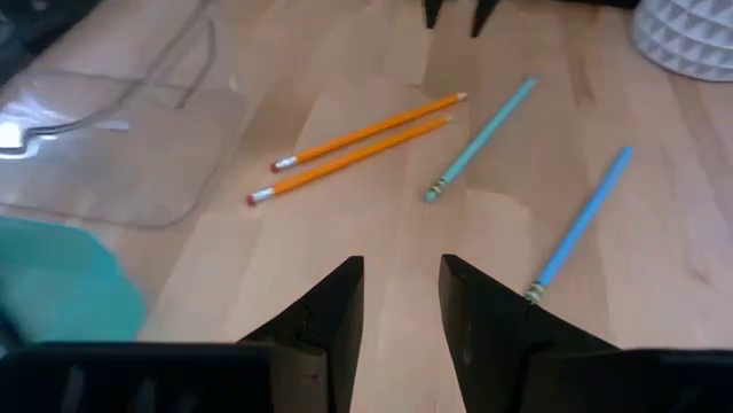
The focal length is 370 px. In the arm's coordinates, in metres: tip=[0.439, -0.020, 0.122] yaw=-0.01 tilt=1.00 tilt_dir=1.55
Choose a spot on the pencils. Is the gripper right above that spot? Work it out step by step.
Pencils: at (356, 149)
Going straight down, the gripper lands at: (384, 376)
Gap right in the picture ≈ -0.019 m
Gap up in the picture ≈ 0.171 m
Picture right, in the arm's axes = (cos(yaw), sin(yaw)) = (cos(-0.01), sin(-0.01)) = (1.000, -0.010)
Picture up, in the arm's axes = (-sin(yaw), cos(yaw)) = (0.010, 1.000)
Move = gap right × picture right + gap up × picture up = -0.019 × (1.000, -0.010) + 0.171 × (0.010, 1.000) = (-0.017, 0.171) m
Goal = tip + move = (0.439, -0.020) + (-0.017, 0.171) = (0.422, 0.151) m
Distance to move = √((-0.017)² + 0.171²) = 0.172 m
Lined up (within 0.02 m)? 0.172 ≥ 0.02, so no
